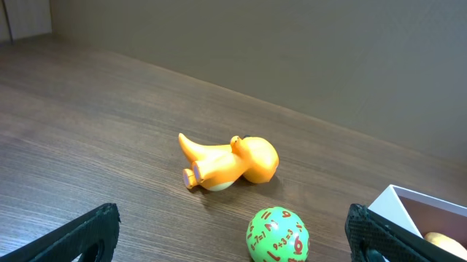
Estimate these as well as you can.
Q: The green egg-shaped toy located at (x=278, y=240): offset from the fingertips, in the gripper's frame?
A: 1.7 in right, 4.7 in down, 3.3 in forward
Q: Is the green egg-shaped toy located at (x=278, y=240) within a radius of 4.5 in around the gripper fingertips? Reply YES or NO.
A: NO
